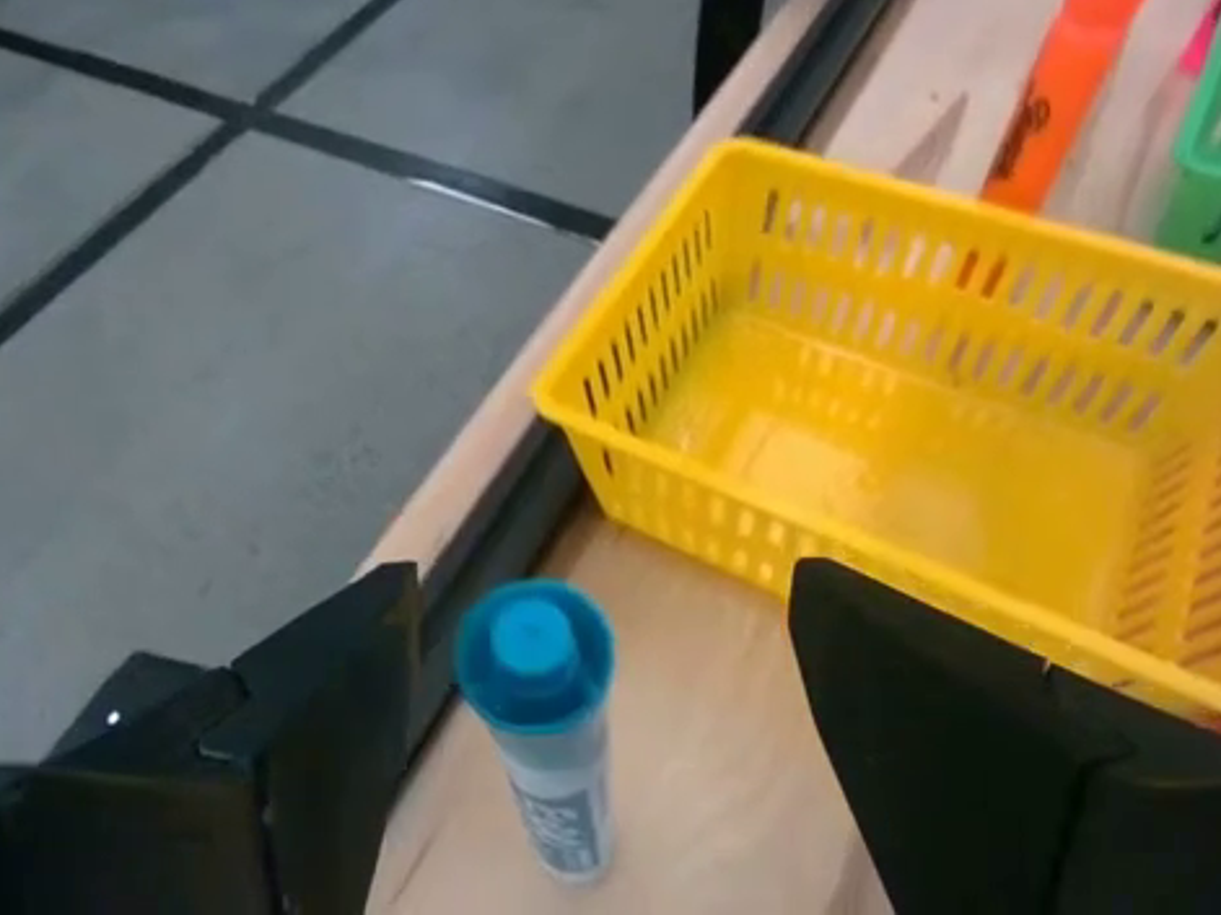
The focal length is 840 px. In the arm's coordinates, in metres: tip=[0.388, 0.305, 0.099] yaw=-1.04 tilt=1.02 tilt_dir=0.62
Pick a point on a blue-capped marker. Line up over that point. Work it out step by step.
Blue-capped marker: pixel (537, 734)
Going straight down, the gripper lands at: (650, 818)
Gap right in the image ≈ -0.010 m
Gap up in the image ≈ -0.019 m, ignoring height (the point only appears above the landing spot because of the viewpoint)
Image right, in the arm's axes = (cos(yaw), sin(yaw)) = (cos(-1.04), sin(-1.04)) = (0.506, -0.862)
Image up, in the arm's axes = (-sin(yaw), cos(yaw)) = (0.862, 0.506)
Move = gap right × image right + gap up × image up = -0.010 × (0.506, -0.862) + (-0.019) × (0.862, 0.506) = (-0.021, -0.001) m
Goal = tip + move = (0.388, 0.305) + (-0.021, -0.001) = (0.367, 0.304) m
Length of the move = √((-0.021)² + (-0.001)²) = 0.021 m
Already lined up (within 0.02 m)? 0.021 ≥ 0.02, so no
